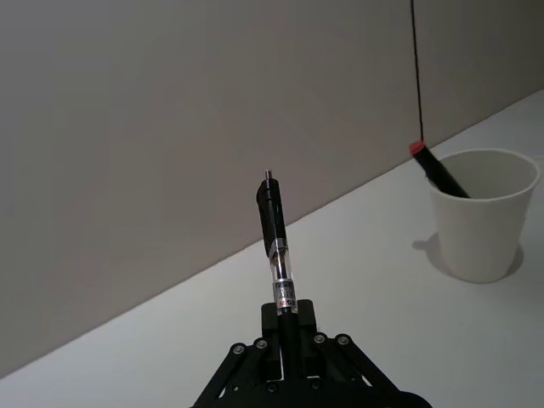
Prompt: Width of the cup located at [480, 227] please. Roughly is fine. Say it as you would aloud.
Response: eighty-eight millimetres

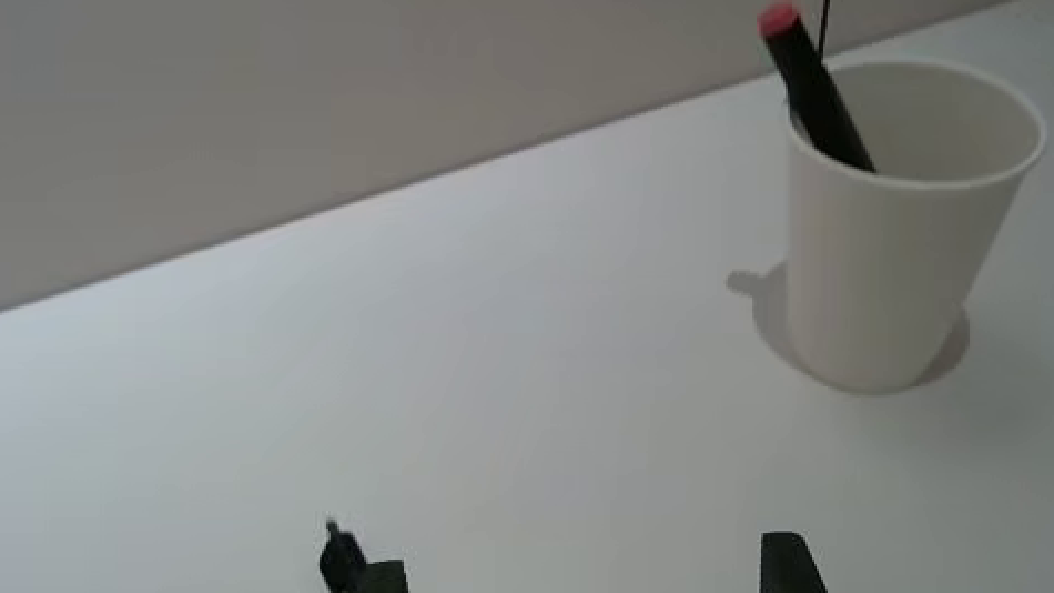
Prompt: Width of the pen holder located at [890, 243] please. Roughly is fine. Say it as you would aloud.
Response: eighty-five millimetres

